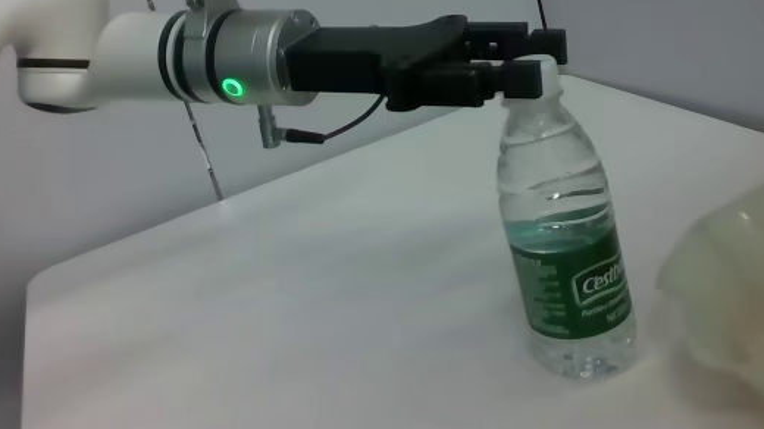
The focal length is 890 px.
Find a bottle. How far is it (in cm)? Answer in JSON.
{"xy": [557, 212], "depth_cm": 46.5}
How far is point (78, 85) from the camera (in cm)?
55.4
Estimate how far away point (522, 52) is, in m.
0.48
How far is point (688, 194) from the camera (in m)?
0.67
